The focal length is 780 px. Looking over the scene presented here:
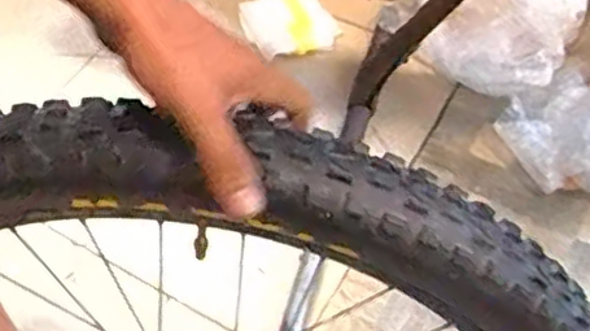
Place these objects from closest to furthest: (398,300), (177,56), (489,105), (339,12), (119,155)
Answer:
(177,56) < (119,155) < (398,300) < (489,105) < (339,12)

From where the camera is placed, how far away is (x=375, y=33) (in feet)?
4.612

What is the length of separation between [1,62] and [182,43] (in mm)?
1241

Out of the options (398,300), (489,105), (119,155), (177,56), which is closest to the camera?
(177,56)

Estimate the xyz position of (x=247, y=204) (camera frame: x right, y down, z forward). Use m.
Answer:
(-0.025, 0.020, 0.405)

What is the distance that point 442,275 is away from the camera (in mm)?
458

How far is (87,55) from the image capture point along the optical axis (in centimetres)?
150.2

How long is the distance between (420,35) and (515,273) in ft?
3.117

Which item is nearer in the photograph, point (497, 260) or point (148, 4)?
point (148, 4)

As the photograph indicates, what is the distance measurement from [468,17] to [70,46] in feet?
2.467

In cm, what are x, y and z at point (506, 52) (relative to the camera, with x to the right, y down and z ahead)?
(34.9, -18.6, 129.1)

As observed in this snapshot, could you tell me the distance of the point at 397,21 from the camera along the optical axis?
139.6 cm

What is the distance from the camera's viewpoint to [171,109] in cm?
40.3

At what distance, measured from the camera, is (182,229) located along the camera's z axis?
3.794 feet

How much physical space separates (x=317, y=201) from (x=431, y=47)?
0.946 meters

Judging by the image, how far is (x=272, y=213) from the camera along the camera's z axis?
448mm

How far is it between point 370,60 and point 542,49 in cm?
29.8

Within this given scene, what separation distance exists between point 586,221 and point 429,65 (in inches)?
14.15

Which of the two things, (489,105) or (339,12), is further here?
(339,12)

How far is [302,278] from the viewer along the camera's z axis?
1.126 metres

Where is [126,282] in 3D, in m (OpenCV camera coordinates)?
(-0.251, 0.173, 1.168)

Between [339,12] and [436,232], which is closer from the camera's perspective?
[436,232]

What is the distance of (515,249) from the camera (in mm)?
472
